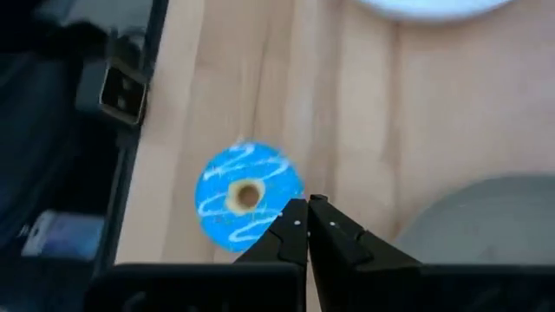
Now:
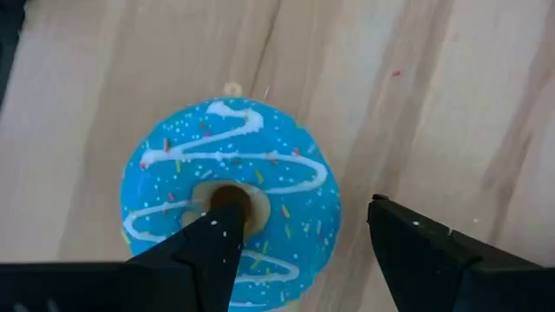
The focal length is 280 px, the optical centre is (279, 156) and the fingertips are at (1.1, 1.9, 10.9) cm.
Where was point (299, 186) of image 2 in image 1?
[275, 172]
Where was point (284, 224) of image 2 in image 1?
[272, 192]
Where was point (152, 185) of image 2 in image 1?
[209, 188]
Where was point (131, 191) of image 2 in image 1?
[200, 192]
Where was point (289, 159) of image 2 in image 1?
[268, 161]
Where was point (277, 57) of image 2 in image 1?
[261, 117]
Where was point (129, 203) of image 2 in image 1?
[200, 198]
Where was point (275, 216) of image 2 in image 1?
[269, 187]
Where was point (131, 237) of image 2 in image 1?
[201, 216]
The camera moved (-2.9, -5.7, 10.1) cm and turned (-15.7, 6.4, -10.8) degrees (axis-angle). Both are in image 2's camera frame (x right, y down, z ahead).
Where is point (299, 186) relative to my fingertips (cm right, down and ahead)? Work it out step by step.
Same point in image 1: (275, 172)
Lens distortion: small
With the camera's turn undone = (275, 172) rotated by (15.7, -6.4, 10.8) degrees = (247, 90)
Parallax in y = 90 - 186 = -96 px
Pixels from centre = 90 - 156 = -66 px
Depth = (focal length × move down - pixels from centre × move ahead) / parallax = (280 × (-5.7) - (-66) × 10.1) / (-96) = (-1596 - (-666.6)) / (-96) = -929.4 / (-96) = 9.7 cm
Right of the camera = (x - centre x) × depth / focal length = (299 - 279) × 9.7 / 280 = 0.7 cm
Down from the camera = (y - centre y) × depth / focal length = (186 - 156) × 9.7 / 280 = 1.0 cm
From the fingertips = (right, down, depth) - fingertips = (0.7, 1.0, 9.7) - (1.1, 1.9, 10.9) = (-0.4, -0.9, -1.2) cm
If I closed now, would that point be between the fingertips? maybe
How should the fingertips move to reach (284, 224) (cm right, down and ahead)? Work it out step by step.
Same point in image 1: (272, 192)
Lens distortion: small
With the camera's turn undone = (272, 192) rotated by (15.7, -6.4, 10.8) degrees = (241, 110)
Parallax in y = 110 - 224 = -114 px
Pixels from centre = 110 - 156 = -46 px
Depth = (focal length × move down - pixels from centre × move ahead) / parallax = (280 × (-5.7) - (-46) × 10.1) / (-114) = (-1596 - (-464.6)) / (-114) = -1131.4 / (-114) = 9.9 cm
Right of the camera = (x - centre x) × depth / focal length = (284 - 279) × 9.9 / 280 = 0.2 cm
Down from the camera = (y - centre y) × depth / focal length = (224 - 156) × 9.9 / 280 = 2.4 cm
From the fingertips = (right, down, depth) - fingertips = (0.2, 2.4, 9.9) - (1.1, 1.9, 10.9) = (-0.9, 0.5, -1.0) cm
If I closed now, would that point be between the fingertips? yes
